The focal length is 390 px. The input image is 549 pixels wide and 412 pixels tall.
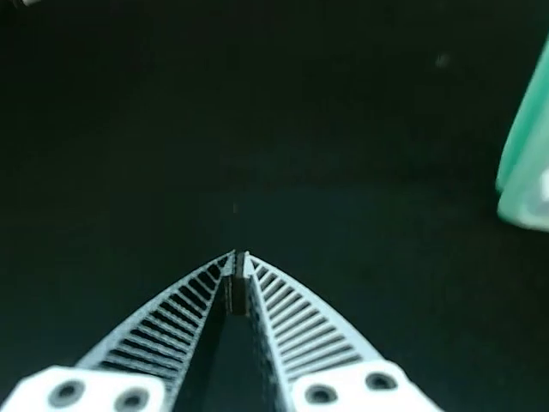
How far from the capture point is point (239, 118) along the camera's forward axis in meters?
0.28

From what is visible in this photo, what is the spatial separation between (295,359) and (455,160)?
176mm

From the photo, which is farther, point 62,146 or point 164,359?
point 62,146

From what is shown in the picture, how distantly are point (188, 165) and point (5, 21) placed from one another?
1.388 ft

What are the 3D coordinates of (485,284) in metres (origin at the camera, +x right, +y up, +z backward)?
(0.101, -0.037, -0.186)

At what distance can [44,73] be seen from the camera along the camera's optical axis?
402 mm

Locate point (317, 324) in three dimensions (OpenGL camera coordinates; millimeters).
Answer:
(11, -30, -99)

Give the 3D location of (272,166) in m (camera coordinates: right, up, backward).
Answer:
(-0.002, 0.027, -0.255)

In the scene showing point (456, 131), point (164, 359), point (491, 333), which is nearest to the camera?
point (164, 359)

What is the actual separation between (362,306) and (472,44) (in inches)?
7.39

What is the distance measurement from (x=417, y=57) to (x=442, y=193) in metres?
0.11

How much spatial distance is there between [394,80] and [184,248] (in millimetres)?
176

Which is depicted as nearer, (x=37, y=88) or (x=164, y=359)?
(x=164, y=359)

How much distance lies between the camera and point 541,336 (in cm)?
16.9

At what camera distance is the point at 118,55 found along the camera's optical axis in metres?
0.38

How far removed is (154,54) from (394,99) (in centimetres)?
22.7

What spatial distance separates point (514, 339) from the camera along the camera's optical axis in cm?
17.2

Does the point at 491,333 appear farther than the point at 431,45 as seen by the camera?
No

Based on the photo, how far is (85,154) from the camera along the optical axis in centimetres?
31.7

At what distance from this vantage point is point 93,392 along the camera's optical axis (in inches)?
2.79

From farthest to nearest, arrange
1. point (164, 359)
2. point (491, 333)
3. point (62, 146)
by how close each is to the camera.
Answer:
point (62, 146) → point (491, 333) → point (164, 359)

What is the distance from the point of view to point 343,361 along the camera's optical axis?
0.09 meters

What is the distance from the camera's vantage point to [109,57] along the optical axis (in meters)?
0.38
